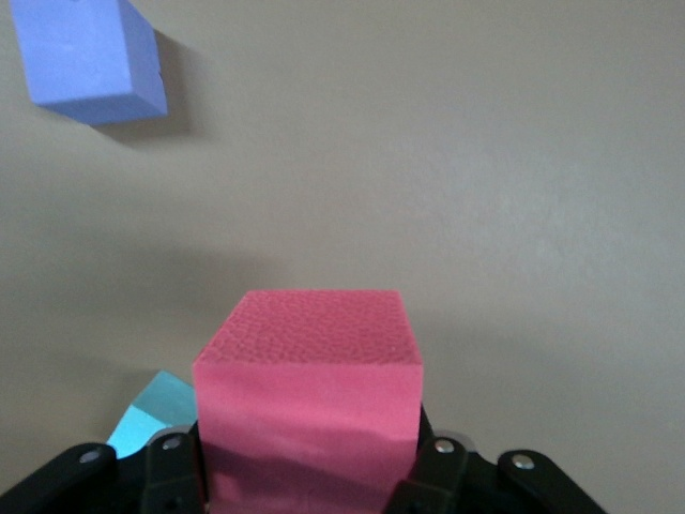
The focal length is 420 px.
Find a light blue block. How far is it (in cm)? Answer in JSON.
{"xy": [89, 50], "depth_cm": 23.8}
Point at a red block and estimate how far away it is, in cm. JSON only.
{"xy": [310, 375], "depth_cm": 11.2}
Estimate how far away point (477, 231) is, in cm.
32.6
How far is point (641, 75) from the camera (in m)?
0.316
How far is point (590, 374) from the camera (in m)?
0.349
